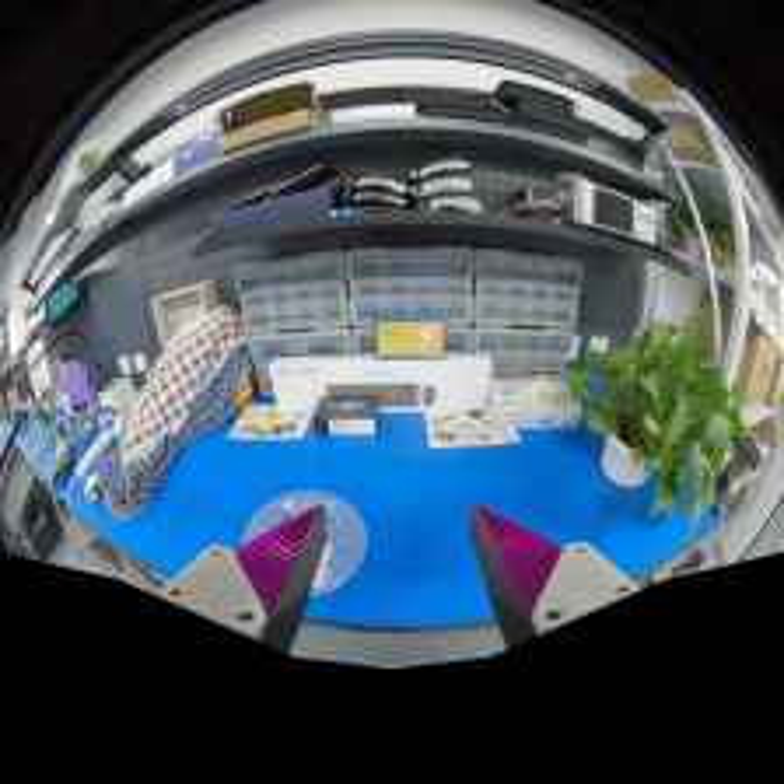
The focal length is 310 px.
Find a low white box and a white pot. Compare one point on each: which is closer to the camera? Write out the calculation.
Low white box: at (456, 383), depth: about 70.2 cm
White pot: at (617, 467), depth: about 46.7 cm
Compare the depths: 46.7 < 70.2
Answer: white pot
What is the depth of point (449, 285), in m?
0.654
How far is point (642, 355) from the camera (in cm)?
46.1
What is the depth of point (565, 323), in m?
0.681
